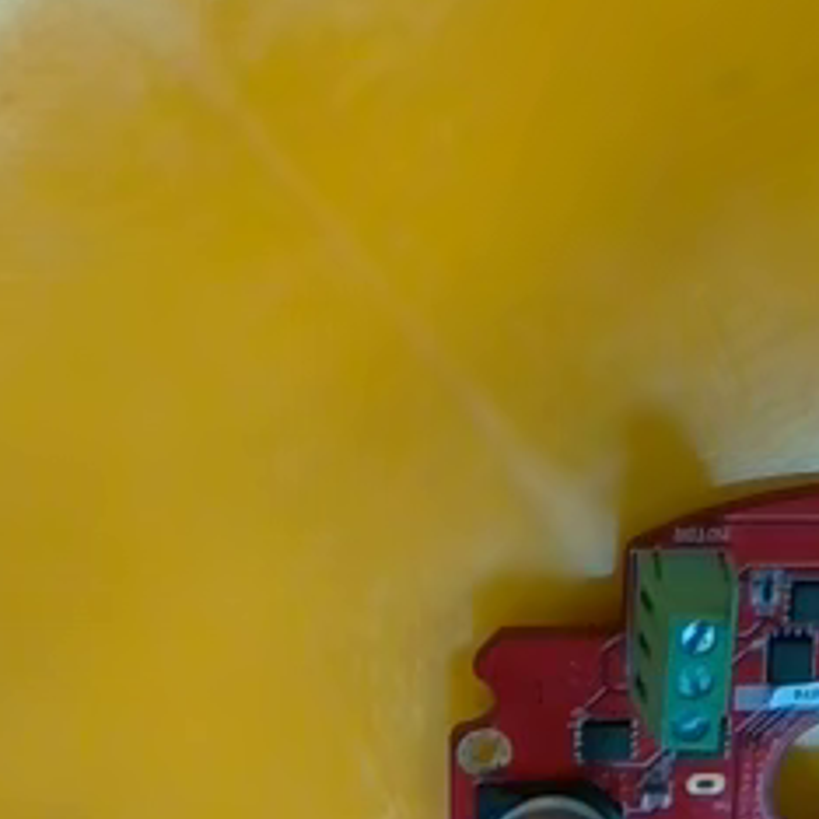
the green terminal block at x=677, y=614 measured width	0.01 m.
